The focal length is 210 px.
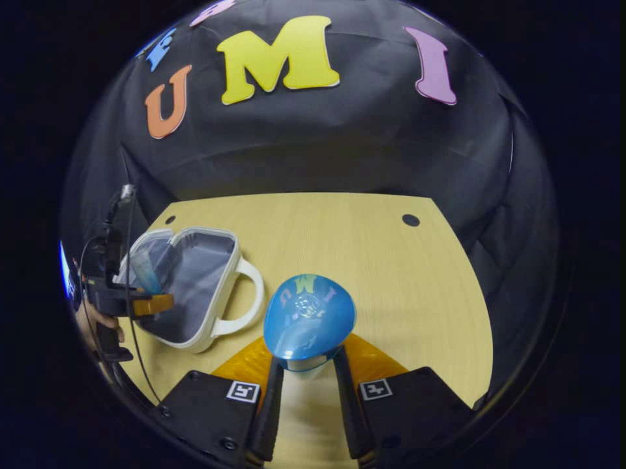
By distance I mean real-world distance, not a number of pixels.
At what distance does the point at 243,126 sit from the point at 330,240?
479 millimetres

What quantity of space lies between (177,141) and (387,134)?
2.479 feet

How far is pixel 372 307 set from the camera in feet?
1.16

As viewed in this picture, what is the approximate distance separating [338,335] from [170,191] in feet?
3.40

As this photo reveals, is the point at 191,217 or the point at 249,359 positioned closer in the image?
the point at 249,359

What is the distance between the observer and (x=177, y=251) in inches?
17.33

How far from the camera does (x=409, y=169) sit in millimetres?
587

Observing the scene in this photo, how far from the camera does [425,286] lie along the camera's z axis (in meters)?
0.38

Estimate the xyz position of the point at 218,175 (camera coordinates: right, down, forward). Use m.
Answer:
(-0.357, -0.255, 0.687)

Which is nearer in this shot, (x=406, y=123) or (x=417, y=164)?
(x=406, y=123)

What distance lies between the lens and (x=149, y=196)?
84.0 cm

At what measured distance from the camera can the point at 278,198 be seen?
682 mm

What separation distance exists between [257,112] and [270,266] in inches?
19.72

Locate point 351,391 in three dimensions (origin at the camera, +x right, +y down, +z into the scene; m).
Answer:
(0.017, 0.077, 0.062)

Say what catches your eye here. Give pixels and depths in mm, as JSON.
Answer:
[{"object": "glossy blue bottle", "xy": [309, 318], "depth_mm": 83}, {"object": "wooden table", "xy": [385, 274], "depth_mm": 413}, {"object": "suitcase", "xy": [216, 325], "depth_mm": 266}]

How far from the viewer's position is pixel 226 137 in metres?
0.57

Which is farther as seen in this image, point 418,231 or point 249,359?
point 418,231

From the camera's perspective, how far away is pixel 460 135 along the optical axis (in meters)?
0.46
